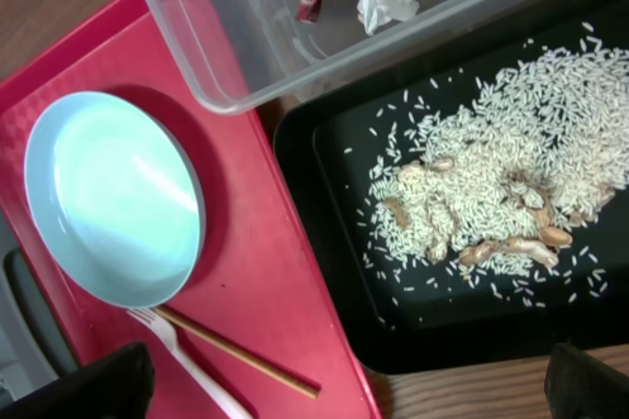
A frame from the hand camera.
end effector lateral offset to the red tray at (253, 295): Left: 81 millimeters.
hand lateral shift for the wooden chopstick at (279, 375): Left: 61 millimeters.
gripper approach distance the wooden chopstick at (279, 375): 189 millimeters.
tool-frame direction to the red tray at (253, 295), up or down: Down.
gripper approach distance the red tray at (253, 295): 209 millimeters.
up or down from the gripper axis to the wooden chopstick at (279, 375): Down.
